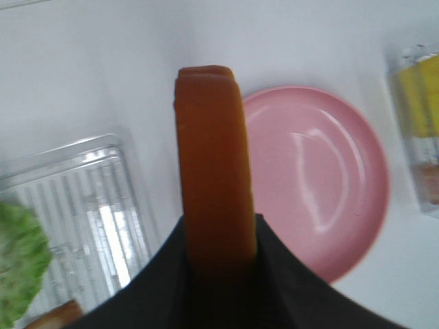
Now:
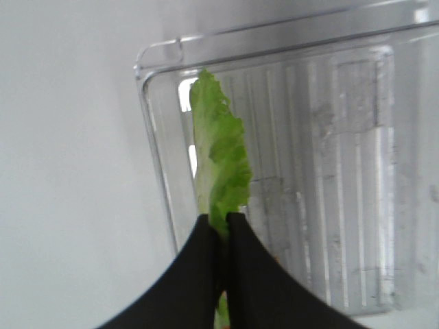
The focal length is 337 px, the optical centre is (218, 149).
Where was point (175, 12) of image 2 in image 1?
out of view
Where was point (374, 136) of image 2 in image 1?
[123, 204]
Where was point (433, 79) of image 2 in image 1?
[147, 169]
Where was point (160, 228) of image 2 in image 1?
out of view
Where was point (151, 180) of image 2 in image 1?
out of view
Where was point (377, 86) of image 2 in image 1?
[117, 177]
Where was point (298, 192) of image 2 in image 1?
[84, 248]
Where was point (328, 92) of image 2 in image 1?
[90, 184]
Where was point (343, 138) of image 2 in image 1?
[105, 208]
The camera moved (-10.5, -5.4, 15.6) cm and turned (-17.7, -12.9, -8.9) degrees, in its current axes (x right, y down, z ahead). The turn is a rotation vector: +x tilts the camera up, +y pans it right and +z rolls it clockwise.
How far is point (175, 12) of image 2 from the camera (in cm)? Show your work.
Same point in image 1: out of view, so can't triangulate
Depth ≈ 18.2 cm
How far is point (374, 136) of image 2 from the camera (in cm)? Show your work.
Same point in image 1: (123, 204)
Lens distortion: small
With the camera's turn undone = (123, 204) rotated by (17.7, 12.9, 8.9) degrees = (202, 90)
Disparity in x = 202 − 374 = -172 px
Pixels from centre = 202 − 218 = -16 px
Depth = (focal length × move right − pixels from centre × move ahead) ÷ disparity = (337 × (-10.5) − (-16) × 15.6) ÷ (-172) = (-3538.5 − (-249.6)) ÷ (-172) = -3288.9 ÷ (-172) = 19.1 cm
